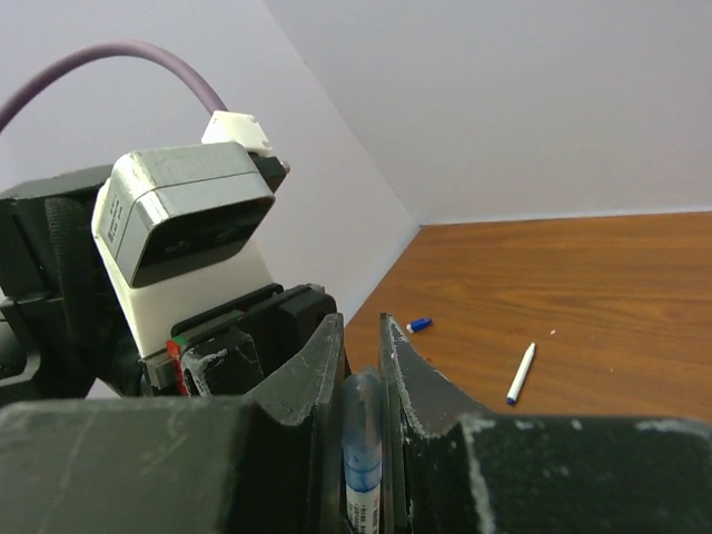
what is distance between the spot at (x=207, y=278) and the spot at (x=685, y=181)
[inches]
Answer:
22.5 inches
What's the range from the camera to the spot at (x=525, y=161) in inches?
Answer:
25.1 inches
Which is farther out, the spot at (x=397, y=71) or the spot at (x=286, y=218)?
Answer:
the spot at (x=286, y=218)
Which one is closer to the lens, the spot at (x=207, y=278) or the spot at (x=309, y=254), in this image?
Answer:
the spot at (x=207, y=278)
